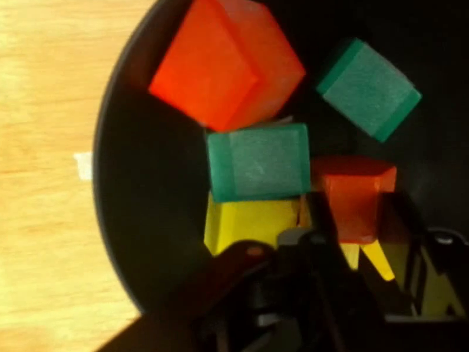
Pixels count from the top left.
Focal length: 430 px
Prompt: If a tool sweeps the green block at pixel [366, 88] rightward in the camera image, does the green block at pixel [366, 88] get closer to the yellow block at pixel [243, 219]? Return JSON.
Response: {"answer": "no"}

Prompt: Would denying that the green block at pixel [366, 88] is to the left of the yellow block at pixel [243, 219] be a mistake? Return JSON.
Response: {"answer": "no"}

Prompt: Reading the image from its top edge downward, does the green block at pixel [366, 88] come after the yellow block at pixel [243, 219]? Return JSON.
Response: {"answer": "no"}

Prompt: When handing tools across in bottom-to-top image order, which of the yellow block at pixel [243, 219] or the red block at pixel [230, 72] passes over last? Return JSON.
Response: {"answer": "the red block"}

